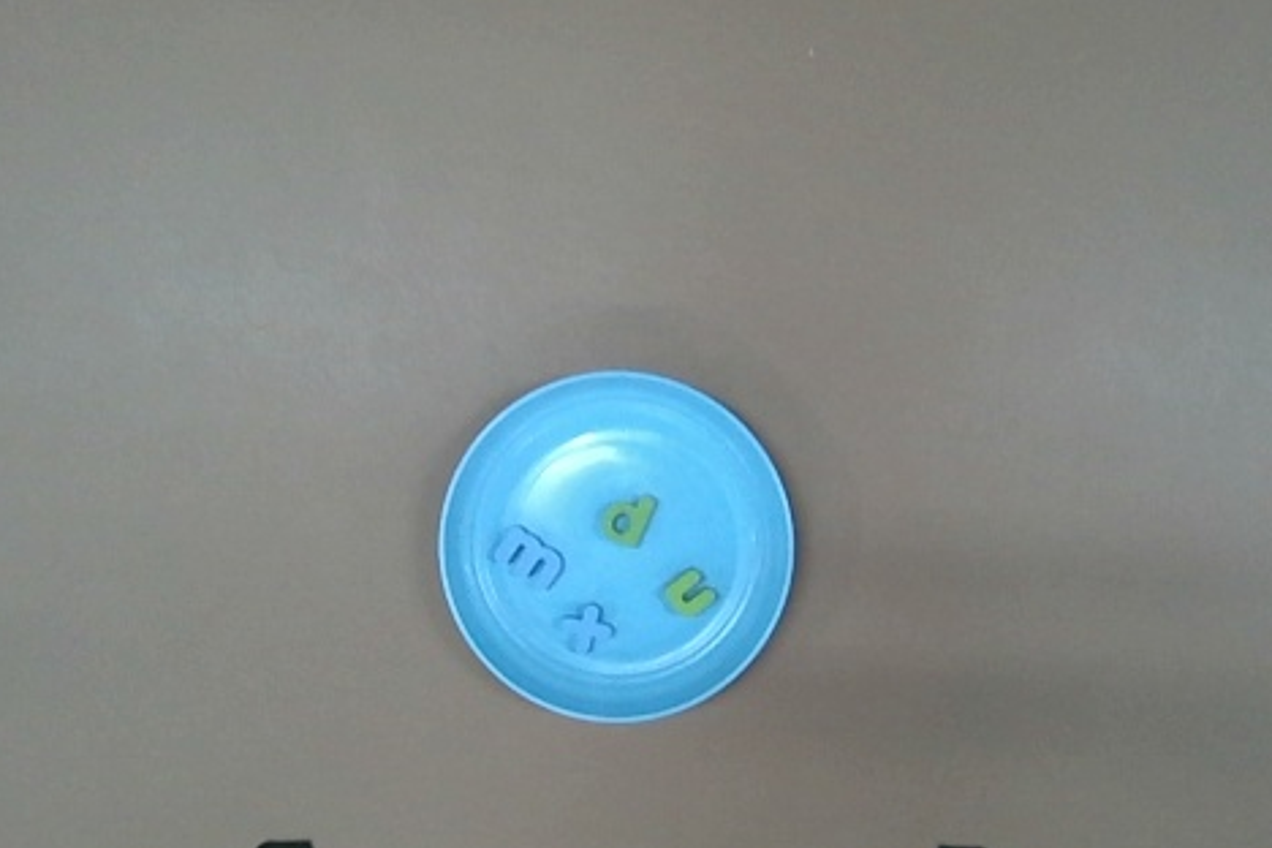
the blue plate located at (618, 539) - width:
19.8 cm
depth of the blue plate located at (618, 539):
61.4 cm
